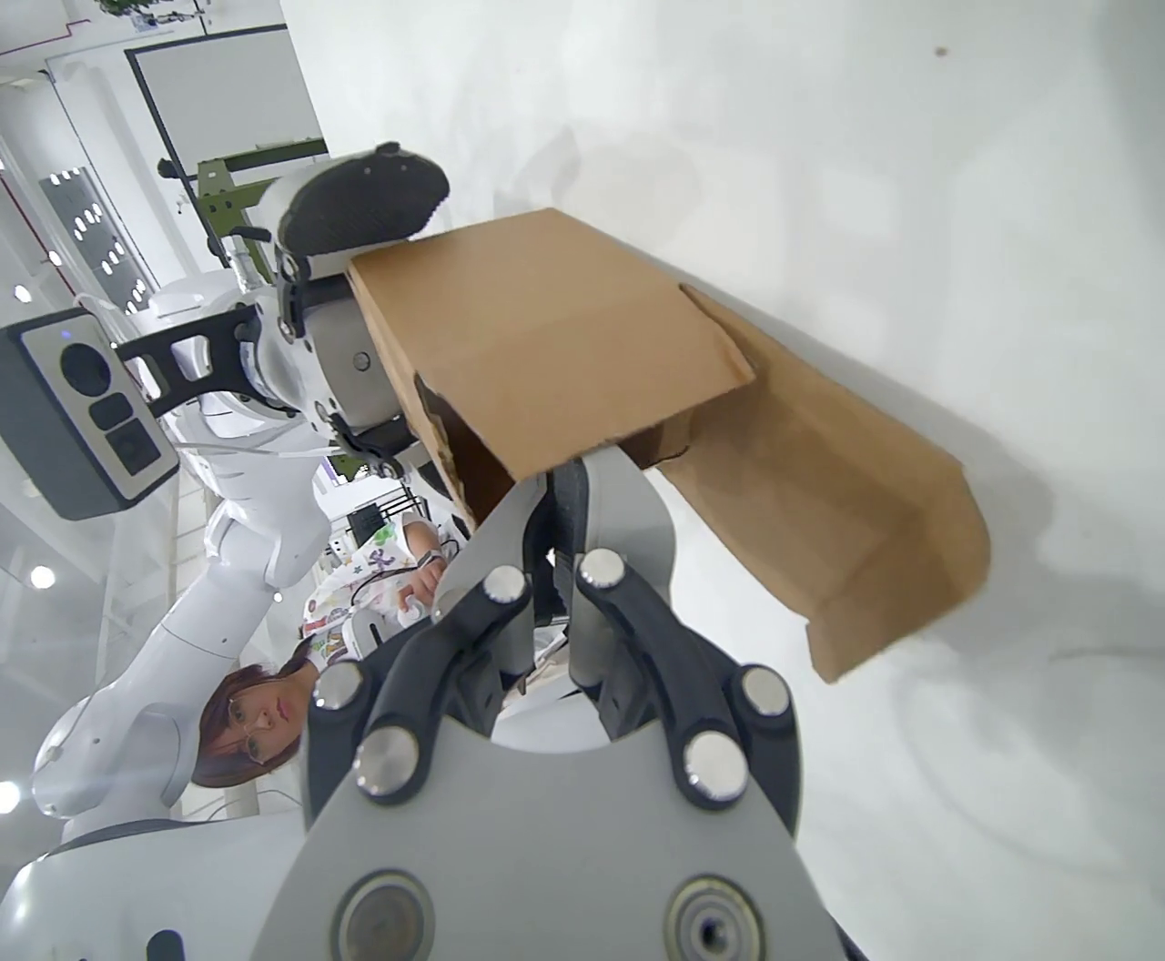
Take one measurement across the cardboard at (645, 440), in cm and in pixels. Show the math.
True span ≈ 19.2 cm
Edge pixels: (351, 265), (939, 615)
Span in the image = √((939 - 351)² + (615 - 265)²) = 684 px
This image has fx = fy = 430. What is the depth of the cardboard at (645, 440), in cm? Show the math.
Distance from the camera = focal length · true span / span in the image = 430 · 19.2 / 684 = 12.1 cm
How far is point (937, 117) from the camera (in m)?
0.065
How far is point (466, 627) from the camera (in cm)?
7.7
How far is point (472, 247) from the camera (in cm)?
14.7
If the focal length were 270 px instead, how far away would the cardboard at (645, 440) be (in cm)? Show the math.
Distance from the camera = focal length · true span / span in the image = 270 · 19.2 / 684 = 7.6 cm
